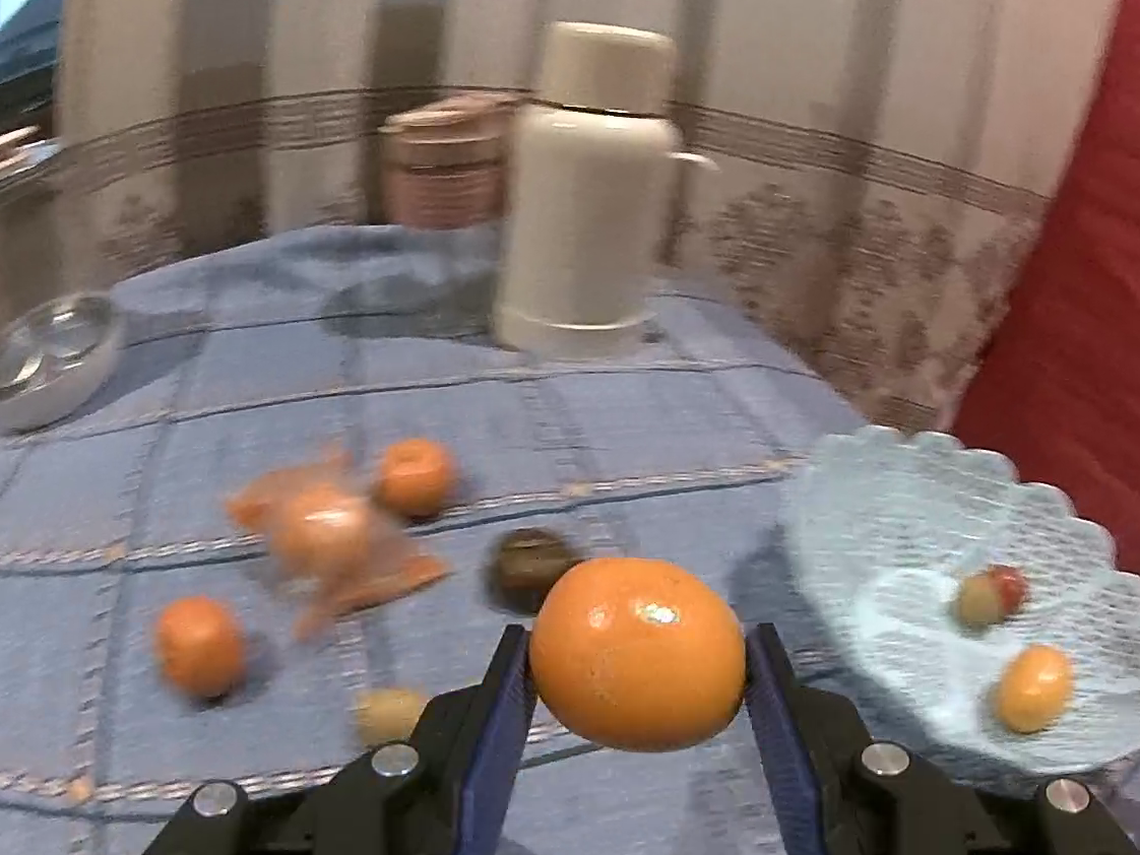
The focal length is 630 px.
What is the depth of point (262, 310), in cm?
44.2
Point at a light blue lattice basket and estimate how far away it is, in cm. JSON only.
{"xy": [881, 502], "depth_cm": 33.0}
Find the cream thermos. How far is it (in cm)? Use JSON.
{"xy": [591, 197], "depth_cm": 39.0}
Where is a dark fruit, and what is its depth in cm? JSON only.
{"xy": [527, 568], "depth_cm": 26.3}
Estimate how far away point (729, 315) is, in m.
0.578
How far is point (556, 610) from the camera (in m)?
0.109
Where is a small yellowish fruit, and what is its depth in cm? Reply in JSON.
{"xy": [388, 715], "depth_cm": 19.3}
